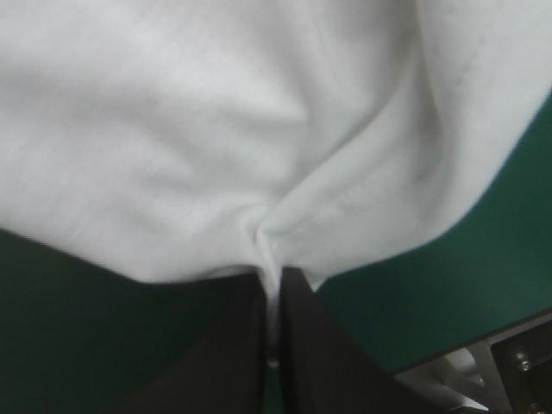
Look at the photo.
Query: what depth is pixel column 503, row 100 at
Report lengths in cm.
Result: 10.1
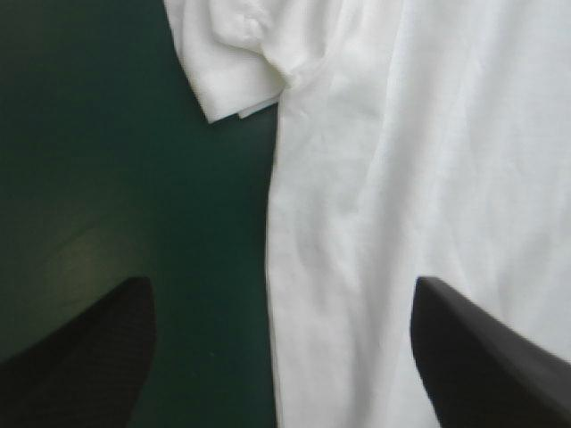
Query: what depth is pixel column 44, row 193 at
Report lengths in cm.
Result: 22.1
